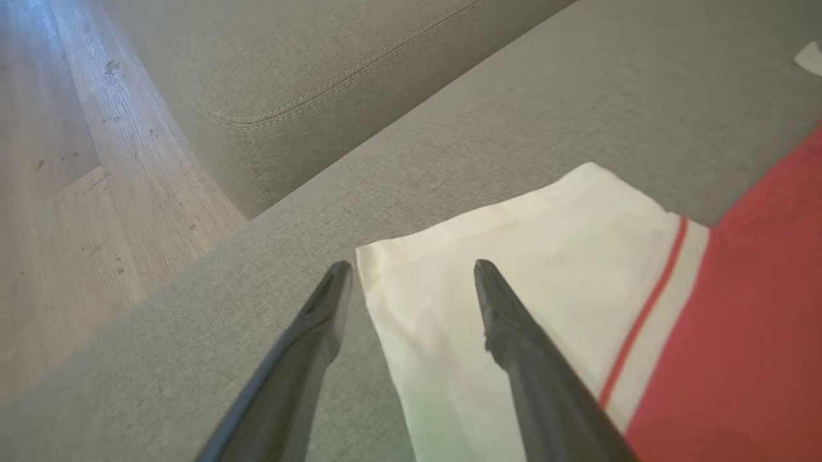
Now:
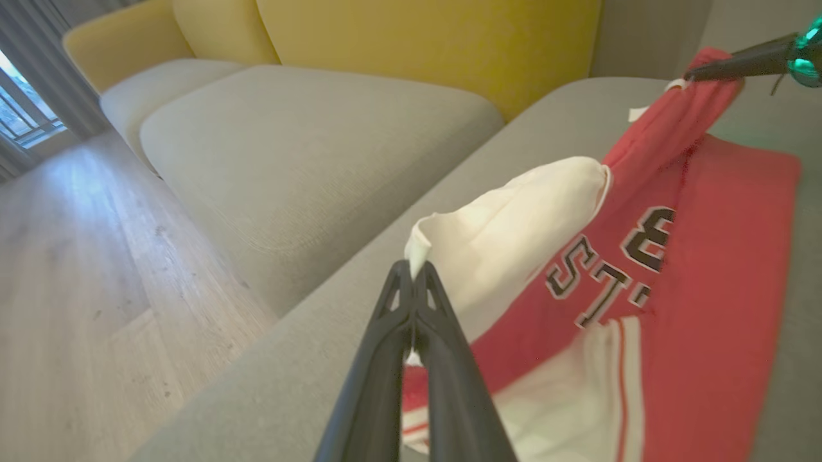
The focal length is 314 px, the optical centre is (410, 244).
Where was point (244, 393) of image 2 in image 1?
[146, 370]
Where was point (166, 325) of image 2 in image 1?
[118, 189]
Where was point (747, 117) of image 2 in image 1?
out of view
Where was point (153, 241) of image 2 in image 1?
[102, 80]
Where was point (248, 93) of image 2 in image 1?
out of view
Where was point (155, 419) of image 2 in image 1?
[108, 296]
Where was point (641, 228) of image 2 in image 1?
out of view
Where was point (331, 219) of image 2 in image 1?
[317, 82]
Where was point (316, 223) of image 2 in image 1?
[294, 86]
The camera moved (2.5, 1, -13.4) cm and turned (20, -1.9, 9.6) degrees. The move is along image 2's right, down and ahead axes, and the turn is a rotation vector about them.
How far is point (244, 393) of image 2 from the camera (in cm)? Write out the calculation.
Same point in image 1: (146, 370)
Lens distortion: too large to triangulate
Depth ≈ 25.6 cm
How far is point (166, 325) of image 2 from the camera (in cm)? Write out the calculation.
Same point in image 1: (118, 189)
Lens distortion: too large to triangulate
Depth ≈ 82.1 cm
